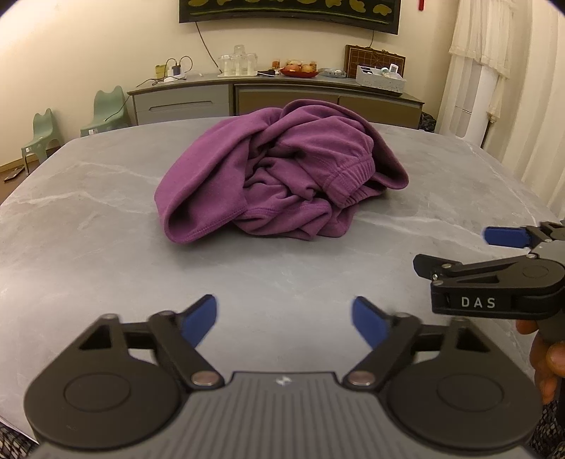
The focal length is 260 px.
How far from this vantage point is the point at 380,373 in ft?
0.207

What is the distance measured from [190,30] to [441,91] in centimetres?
190.2

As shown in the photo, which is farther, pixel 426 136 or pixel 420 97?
pixel 420 97

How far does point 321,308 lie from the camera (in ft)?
0.666

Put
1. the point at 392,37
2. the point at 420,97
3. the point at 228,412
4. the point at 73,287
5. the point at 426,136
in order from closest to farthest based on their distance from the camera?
the point at 228,412 → the point at 73,287 → the point at 426,136 → the point at 392,37 → the point at 420,97

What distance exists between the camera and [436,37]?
129.5cm

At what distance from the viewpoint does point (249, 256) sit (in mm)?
241

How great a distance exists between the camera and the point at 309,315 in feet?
0.648

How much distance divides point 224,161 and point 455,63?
196.5 cm

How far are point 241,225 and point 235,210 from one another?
0.86 inches

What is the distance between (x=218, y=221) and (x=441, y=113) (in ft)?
6.706

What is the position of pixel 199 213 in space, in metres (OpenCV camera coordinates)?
(-0.078, -0.026, 0.235)

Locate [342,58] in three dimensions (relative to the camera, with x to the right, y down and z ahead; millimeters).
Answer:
(391, -1235, 1450)

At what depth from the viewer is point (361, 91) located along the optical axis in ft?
4.276

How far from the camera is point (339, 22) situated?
47.77 inches

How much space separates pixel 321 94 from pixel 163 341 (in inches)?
58.56

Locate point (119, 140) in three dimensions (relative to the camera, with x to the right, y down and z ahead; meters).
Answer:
(-0.366, -0.225, 0.478)

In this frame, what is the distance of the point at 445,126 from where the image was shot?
1.560 meters

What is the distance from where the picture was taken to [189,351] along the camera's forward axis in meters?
0.073

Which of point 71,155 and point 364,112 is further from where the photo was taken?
point 364,112

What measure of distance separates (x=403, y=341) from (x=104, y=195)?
39.3 centimetres

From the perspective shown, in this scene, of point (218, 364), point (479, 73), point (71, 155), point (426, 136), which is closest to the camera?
point (218, 364)

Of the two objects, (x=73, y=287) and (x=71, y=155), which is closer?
(x=73, y=287)
